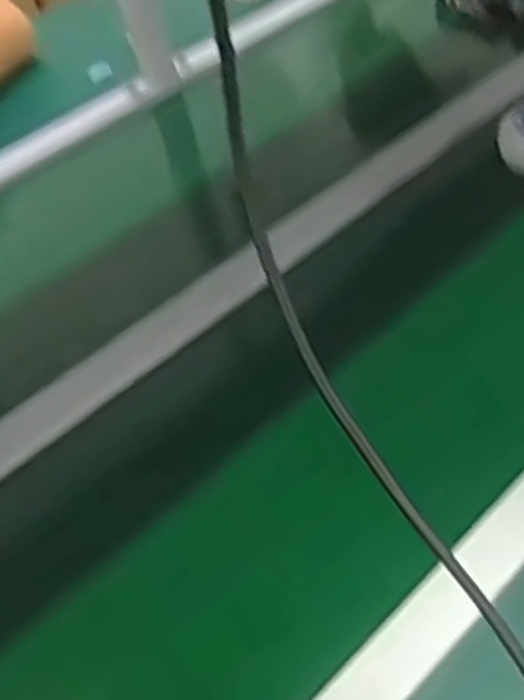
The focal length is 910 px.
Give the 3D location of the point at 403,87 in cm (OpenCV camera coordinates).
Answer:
(24.4, -45.4, 153.9)

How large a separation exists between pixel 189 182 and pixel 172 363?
393mm

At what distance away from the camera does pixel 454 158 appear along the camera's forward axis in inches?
32.42

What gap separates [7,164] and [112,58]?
237mm

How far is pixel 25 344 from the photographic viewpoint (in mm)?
1322

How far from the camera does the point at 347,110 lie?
64.33 inches

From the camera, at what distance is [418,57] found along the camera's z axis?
4.830 feet

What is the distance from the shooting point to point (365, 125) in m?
1.634

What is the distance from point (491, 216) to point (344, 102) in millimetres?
890

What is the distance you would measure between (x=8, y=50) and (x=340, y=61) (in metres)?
0.643

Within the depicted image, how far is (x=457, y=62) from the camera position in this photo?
141.6 centimetres

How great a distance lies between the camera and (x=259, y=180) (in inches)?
66.09

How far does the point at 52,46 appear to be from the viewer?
1145mm

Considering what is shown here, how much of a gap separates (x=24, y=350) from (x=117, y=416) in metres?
0.524

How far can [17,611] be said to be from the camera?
832mm

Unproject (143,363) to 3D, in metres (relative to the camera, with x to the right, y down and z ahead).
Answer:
(-0.100, 0.011, 0.817)

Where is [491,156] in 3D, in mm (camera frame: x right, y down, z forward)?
(212, -180, 815)

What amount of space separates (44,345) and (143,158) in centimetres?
34.7
